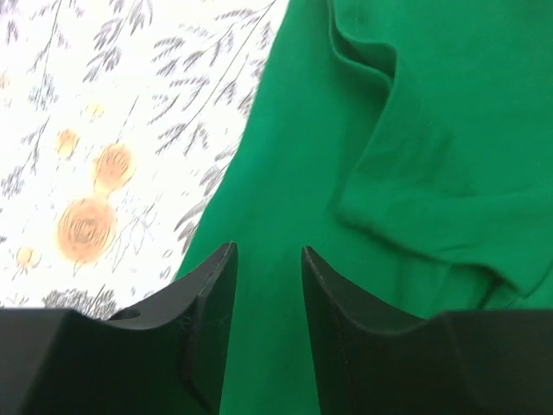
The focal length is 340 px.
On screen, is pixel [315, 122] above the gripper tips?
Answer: yes
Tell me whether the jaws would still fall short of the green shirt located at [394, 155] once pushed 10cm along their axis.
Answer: no
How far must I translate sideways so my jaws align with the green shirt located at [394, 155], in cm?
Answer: right 6
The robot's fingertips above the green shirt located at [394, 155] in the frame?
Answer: no
